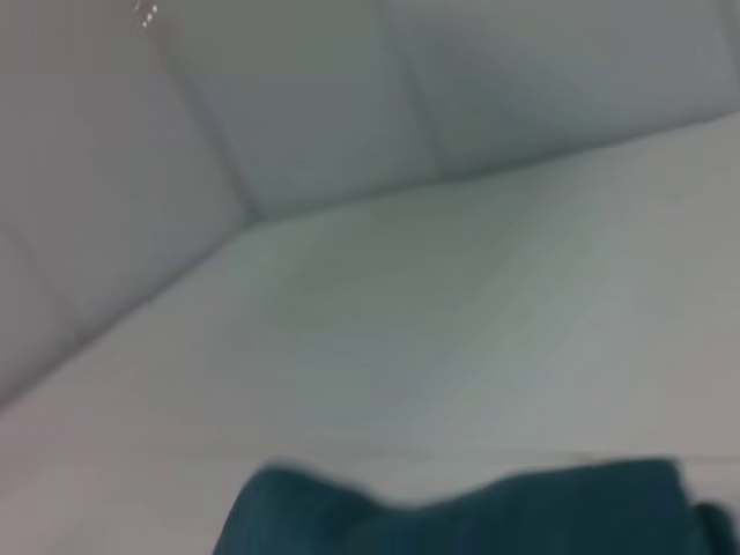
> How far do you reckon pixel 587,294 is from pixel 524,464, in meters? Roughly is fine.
0.20m.
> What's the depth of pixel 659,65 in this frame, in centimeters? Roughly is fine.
82cm.
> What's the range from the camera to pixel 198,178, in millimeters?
1174mm.
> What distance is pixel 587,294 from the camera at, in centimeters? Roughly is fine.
56cm.
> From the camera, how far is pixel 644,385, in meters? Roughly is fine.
0.43m.
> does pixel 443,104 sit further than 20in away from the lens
Yes.
